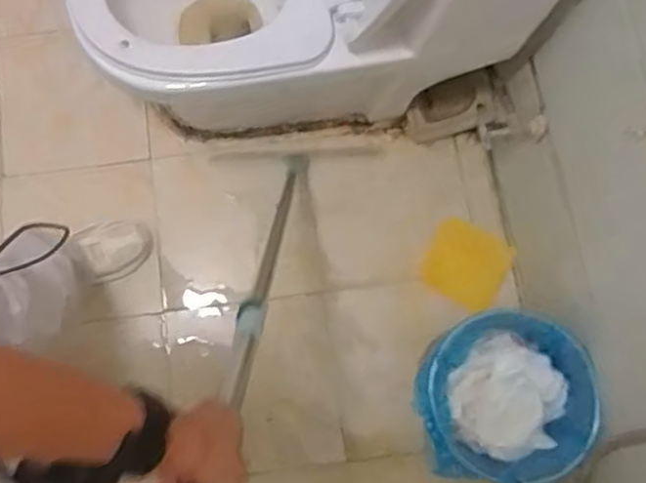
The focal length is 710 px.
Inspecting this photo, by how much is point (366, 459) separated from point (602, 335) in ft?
1.496

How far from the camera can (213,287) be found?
4.384 feet

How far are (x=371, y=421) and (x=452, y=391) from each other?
0.695ft

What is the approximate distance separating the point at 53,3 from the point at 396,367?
985 millimetres

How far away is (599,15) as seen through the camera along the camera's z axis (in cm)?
128.0

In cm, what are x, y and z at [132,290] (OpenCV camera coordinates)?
(-35.6, 8.9, 131.7)

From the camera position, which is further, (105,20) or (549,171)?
(549,171)

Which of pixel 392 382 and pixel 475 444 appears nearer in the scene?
pixel 475 444

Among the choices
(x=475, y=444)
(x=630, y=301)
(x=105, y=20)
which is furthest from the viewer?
(x=630, y=301)

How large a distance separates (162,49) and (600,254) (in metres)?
0.838

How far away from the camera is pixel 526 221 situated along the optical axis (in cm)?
138.2

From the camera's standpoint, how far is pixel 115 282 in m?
1.312

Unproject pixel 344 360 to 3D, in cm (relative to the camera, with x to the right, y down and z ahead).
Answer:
(3.4, 21.1, 133.8)

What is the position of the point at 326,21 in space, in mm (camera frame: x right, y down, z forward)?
(5, -311, 988)

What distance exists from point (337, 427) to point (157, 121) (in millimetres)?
661

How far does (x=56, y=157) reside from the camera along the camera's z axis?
134.6 cm

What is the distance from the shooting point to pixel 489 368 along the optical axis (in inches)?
45.92

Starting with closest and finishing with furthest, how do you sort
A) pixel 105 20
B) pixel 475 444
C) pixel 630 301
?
pixel 105 20
pixel 475 444
pixel 630 301

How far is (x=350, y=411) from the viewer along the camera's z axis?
4.333ft

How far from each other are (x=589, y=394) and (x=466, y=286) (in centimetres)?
28.4

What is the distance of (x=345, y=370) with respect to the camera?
1335 mm

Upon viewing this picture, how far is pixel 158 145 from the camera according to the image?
1.361 meters
